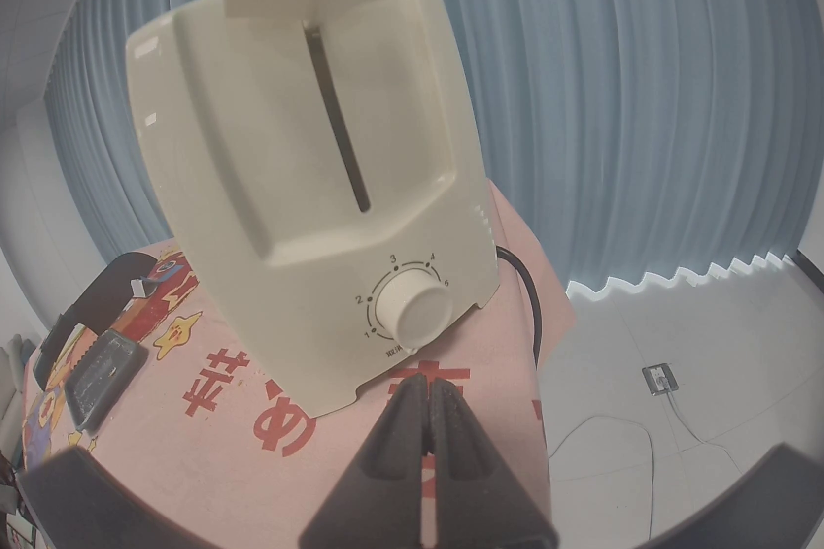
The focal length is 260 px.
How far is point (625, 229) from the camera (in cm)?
87.6
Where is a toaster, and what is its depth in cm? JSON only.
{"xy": [303, 157], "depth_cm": 7.0}
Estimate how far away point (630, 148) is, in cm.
70.9
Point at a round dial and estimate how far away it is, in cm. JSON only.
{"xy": [419, 308], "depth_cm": 9.1}
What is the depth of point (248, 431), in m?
0.10
